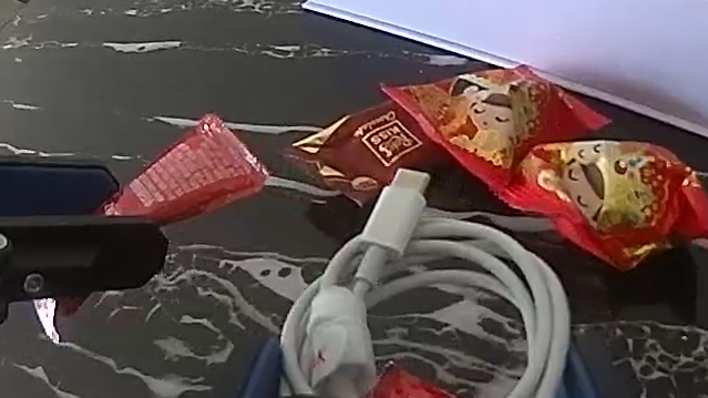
How much length does the red sachet at 619,197 have, in centimetres? A rough figure will do. Spell it out.
Answer: six centimetres
Where along the depth axis is the packet at 484,118, counting from the camera, in centimetres? A rough figure will do. Spell it out.
Answer: twenty-three centimetres
